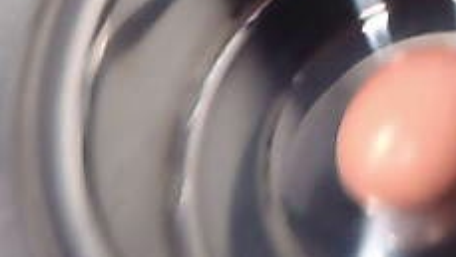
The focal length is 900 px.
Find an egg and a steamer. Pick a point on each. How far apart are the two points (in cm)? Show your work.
Egg: pixel (417, 132), depth: about 27.4 cm
Steamer: pixel (162, 90), depth: about 30.2 cm
Gap across the image: about 8.1 cm
Depth gap = 30.2 - 27.4 = 2.8 cm
Distance = sqrt(gap across the image^2 + depth gap^2) = sqrt(8.1^2 + 2.8^2) = 8.6 cm
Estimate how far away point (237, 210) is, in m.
0.33
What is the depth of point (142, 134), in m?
0.29
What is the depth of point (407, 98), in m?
0.28
